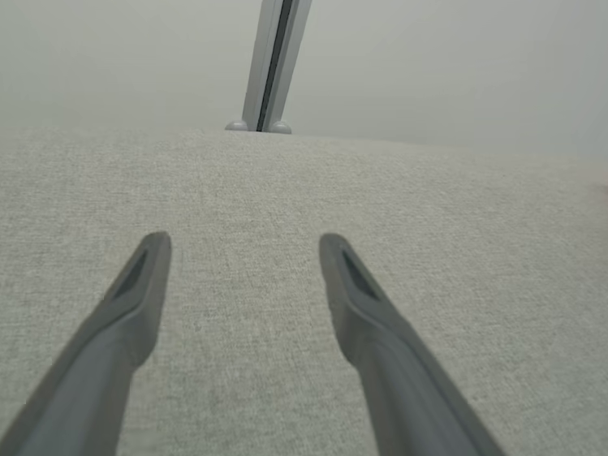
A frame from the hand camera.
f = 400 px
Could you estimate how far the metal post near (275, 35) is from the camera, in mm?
571
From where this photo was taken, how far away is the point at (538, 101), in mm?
803
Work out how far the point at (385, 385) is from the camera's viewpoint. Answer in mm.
70
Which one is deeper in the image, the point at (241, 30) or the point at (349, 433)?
point at (241, 30)
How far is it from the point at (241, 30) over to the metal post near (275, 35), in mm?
55
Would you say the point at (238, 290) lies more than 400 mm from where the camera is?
no
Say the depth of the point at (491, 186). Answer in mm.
348
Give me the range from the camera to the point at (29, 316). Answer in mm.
146
